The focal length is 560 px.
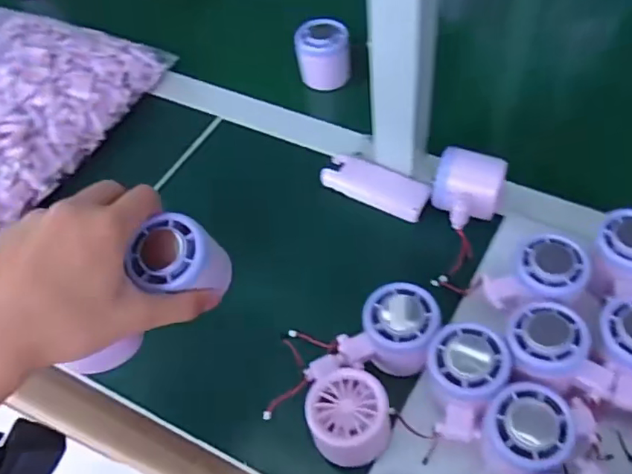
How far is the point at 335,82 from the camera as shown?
2.137ft

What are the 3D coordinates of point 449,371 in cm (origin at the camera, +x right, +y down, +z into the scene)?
(9.0, 9.1, 36.3)

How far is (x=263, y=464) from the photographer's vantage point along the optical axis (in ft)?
1.823

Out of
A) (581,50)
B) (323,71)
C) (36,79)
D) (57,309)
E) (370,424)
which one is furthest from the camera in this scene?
(581,50)

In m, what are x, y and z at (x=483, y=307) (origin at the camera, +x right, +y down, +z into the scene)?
(0.129, 0.055, 0.417)

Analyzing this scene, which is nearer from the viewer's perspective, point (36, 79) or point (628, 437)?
point (628, 437)

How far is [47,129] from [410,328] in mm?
411

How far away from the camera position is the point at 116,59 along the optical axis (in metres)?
0.626

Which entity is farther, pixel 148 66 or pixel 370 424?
pixel 148 66

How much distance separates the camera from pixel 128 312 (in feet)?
1.088

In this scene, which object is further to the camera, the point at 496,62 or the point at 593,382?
the point at 496,62

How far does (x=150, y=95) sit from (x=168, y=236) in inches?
12.84

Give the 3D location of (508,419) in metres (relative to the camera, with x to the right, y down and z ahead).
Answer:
(0.123, 0.116, 0.340)

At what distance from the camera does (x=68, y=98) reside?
591 mm

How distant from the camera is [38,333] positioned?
0.964ft

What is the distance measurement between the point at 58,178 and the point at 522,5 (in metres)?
0.672

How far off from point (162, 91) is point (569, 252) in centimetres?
47.1

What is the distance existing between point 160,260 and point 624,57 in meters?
0.729

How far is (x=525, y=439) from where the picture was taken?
331 mm

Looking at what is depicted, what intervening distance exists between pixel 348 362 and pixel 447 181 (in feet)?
0.610

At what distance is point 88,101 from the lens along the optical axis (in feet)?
1.960

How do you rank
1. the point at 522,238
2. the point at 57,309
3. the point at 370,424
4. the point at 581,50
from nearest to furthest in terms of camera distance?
the point at 57,309
the point at 370,424
the point at 522,238
the point at 581,50

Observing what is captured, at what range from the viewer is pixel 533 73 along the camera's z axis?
33.92 inches
